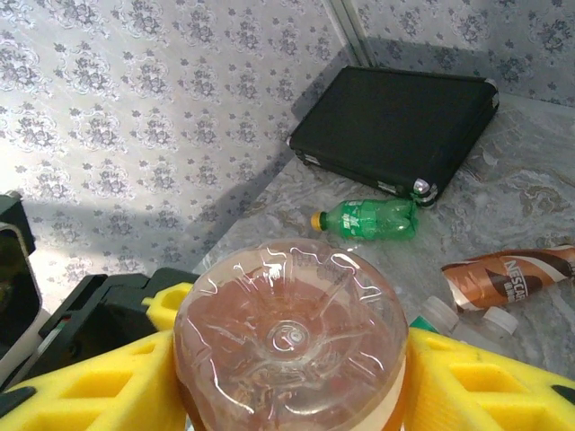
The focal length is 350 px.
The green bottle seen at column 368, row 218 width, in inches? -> 2.3 in.
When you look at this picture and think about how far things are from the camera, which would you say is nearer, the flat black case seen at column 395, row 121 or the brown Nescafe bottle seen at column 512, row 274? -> The brown Nescafe bottle.
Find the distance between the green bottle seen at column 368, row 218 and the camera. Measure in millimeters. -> 503 mm.
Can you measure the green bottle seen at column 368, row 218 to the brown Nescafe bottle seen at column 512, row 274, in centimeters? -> 19.1 cm.
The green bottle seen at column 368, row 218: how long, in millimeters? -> 162 mm.
